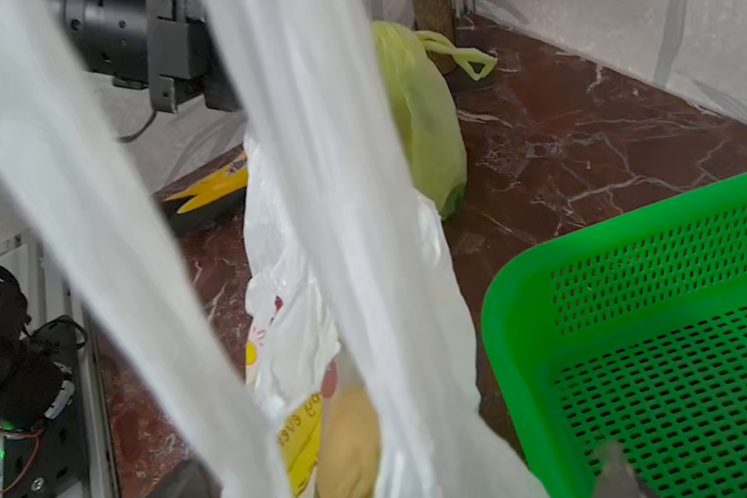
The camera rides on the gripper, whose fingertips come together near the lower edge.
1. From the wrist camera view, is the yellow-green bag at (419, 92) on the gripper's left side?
no
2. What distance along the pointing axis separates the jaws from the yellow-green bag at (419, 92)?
I'd say 39.9 centimeters.
